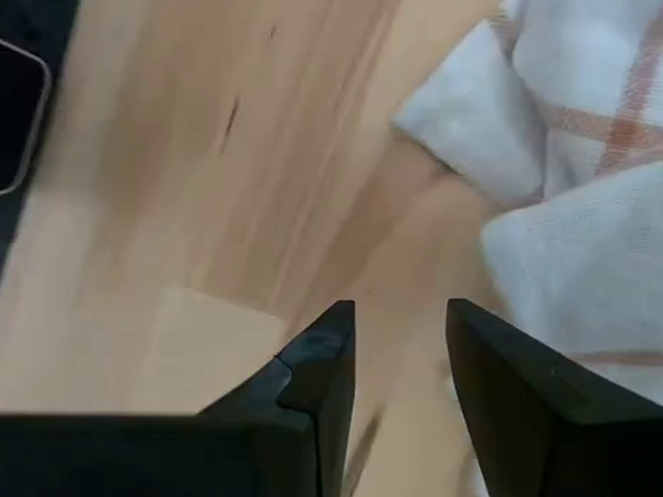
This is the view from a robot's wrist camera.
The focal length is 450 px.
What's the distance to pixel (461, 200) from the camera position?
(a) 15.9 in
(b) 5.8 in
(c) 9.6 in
(b)
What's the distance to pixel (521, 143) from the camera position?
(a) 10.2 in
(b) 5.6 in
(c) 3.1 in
(b)
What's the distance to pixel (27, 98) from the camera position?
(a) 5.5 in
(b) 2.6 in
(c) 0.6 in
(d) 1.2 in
(a)
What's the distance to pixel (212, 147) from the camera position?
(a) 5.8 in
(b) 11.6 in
(a)
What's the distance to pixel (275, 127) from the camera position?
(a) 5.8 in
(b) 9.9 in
(a)
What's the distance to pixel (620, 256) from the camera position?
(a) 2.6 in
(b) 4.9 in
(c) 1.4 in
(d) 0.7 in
(b)
